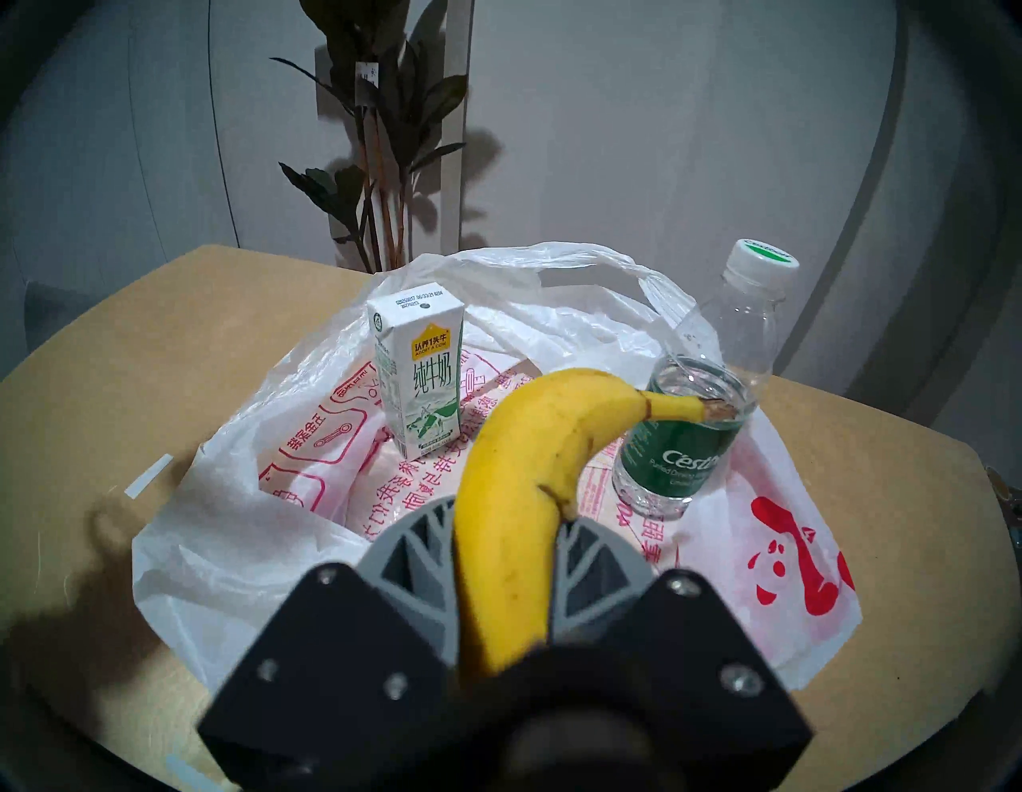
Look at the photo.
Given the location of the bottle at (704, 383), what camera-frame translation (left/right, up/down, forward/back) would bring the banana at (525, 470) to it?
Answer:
Right 9.8 cm / up 2.6 cm / forward 9.3 cm
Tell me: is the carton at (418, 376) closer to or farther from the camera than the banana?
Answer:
Farther
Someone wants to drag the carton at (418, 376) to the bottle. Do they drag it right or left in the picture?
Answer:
Right
